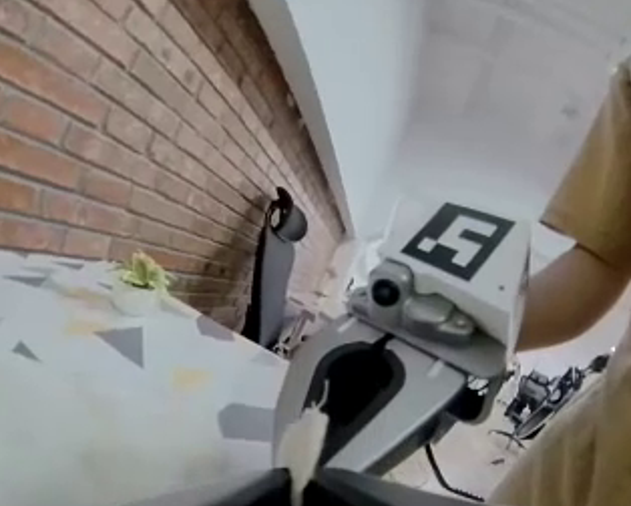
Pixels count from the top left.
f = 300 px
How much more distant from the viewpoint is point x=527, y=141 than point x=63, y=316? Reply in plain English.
2.39 m.
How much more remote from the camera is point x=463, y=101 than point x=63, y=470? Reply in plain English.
Point x=463, y=101 sits 2.61 m further back.
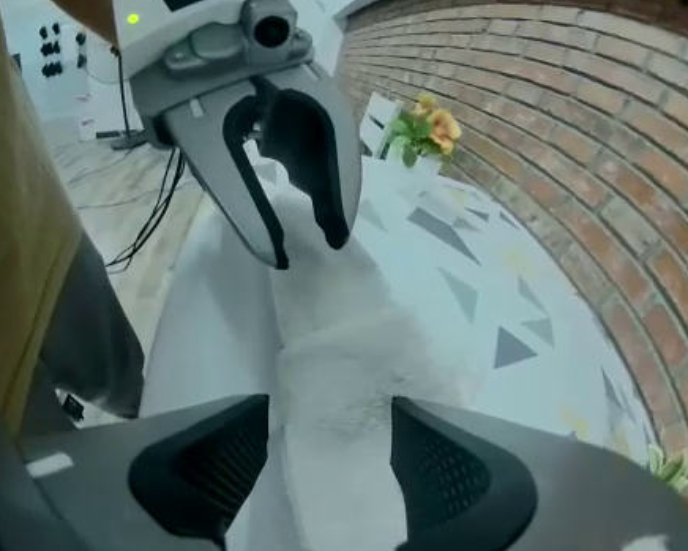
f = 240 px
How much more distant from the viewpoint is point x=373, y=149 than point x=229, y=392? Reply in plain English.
0.89 m.
